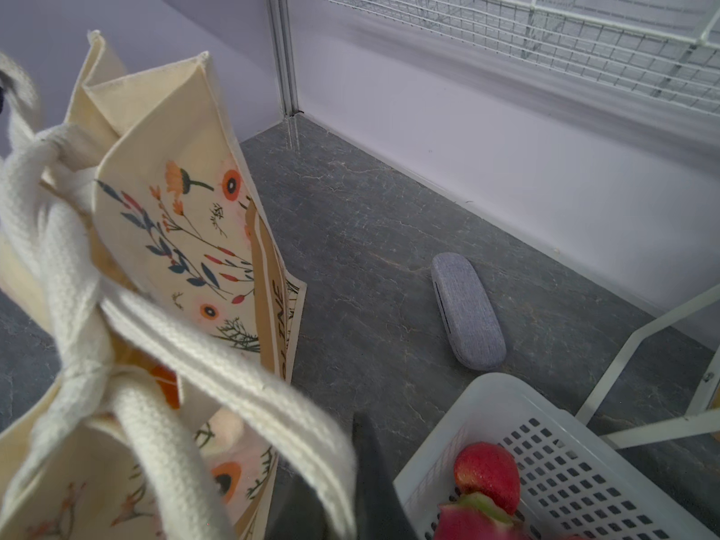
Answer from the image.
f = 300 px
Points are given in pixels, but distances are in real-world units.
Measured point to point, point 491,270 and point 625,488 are 280mm apart.
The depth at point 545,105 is 425mm.
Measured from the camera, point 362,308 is 431mm away.
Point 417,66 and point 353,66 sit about 148mm from each other.
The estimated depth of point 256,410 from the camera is 74mm.
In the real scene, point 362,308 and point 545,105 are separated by 358mm, point to point.
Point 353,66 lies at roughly 586mm from the camera.
